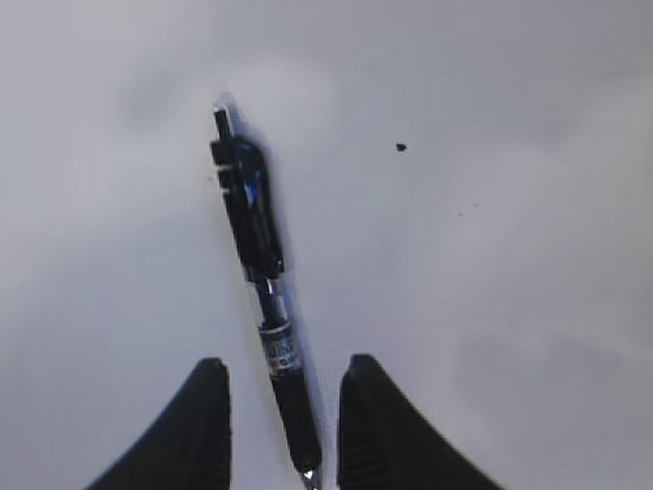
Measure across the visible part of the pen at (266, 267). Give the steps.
Actual size ≈ 14.1 cm
Edge pixels: (225, 106), (321, 480)
Size in the image = √((321 − 225)² + (480 − 106)²) = 386 px
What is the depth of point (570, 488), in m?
0.24
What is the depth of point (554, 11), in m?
0.19
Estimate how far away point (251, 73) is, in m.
0.20
